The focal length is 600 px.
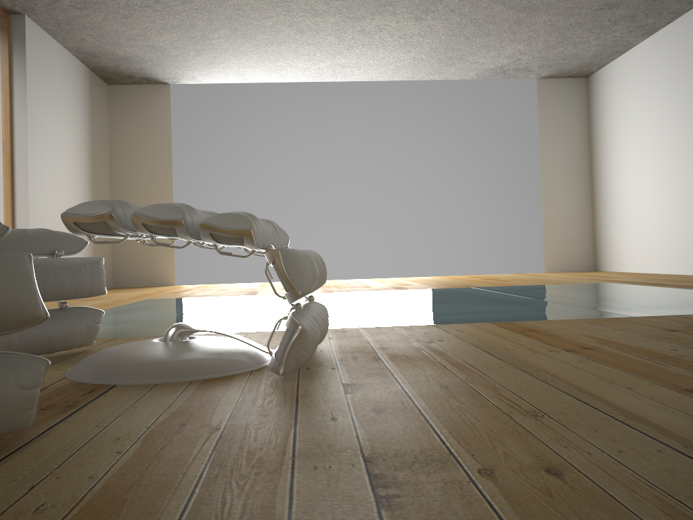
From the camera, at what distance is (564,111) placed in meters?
7.58

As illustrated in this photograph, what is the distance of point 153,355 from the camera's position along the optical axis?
1464 mm

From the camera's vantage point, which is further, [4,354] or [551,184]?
[551,184]

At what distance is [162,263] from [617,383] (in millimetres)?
6622

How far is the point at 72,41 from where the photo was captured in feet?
19.1

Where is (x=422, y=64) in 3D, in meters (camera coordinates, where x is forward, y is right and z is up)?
(6.87, 0.87, 2.03)

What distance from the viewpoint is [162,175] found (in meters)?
7.26

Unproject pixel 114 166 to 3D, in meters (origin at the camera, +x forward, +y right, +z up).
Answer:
(7.23, -2.79, 0.90)

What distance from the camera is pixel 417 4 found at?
5213mm

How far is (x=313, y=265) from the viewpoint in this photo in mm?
1467

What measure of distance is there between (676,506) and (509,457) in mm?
213

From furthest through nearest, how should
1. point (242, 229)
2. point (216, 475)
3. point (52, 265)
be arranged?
point (52, 265), point (242, 229), point (216, 475)

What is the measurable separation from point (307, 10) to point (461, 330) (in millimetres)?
3985

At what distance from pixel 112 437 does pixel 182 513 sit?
1.16ft

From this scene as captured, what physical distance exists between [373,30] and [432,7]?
2.31 feet

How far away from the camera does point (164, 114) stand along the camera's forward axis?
7.28m

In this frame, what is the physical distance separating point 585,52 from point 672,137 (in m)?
1.42

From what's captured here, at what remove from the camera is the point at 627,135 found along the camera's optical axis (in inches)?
264

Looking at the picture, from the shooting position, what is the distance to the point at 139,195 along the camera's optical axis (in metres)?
7.24

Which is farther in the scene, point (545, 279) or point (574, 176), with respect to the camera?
point (574, 176)

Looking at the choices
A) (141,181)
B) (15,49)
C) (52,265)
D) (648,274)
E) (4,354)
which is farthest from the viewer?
(141,181)

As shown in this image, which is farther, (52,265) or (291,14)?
(291,14)

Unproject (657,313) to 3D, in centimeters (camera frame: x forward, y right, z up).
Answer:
(246, 128, -29)
